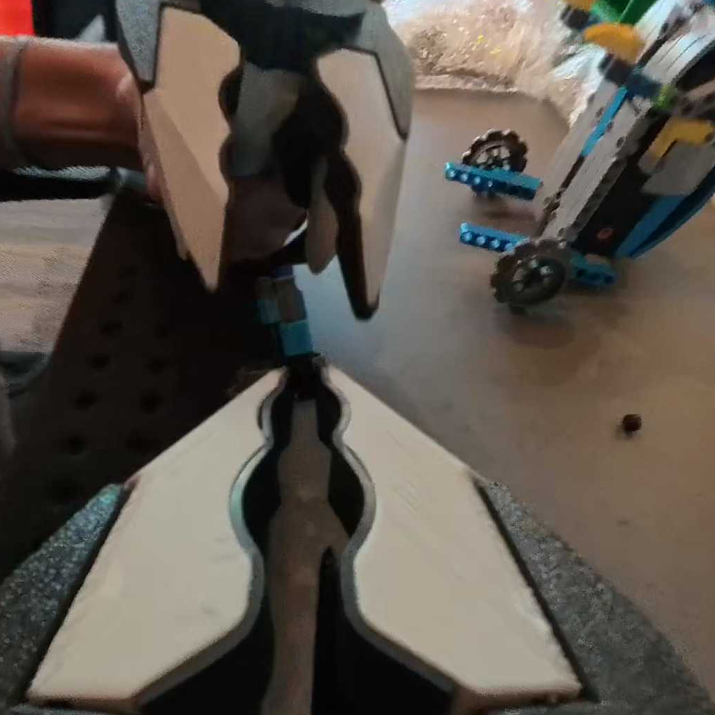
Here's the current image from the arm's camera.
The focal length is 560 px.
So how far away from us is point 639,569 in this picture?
Approximately 21.2 cm
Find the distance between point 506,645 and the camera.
Approximately 6.6 cm
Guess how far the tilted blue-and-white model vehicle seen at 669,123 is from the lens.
Approximately 27.8 cm
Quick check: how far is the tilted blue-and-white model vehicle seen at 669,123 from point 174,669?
Approximately 30.0 cm
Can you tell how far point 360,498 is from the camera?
Approximately 9.5 cm
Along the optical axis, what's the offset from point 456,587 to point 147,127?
Approximately 9.0 cm
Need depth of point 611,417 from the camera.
Approximately 26.5 cm
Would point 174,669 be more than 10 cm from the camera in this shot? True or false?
False
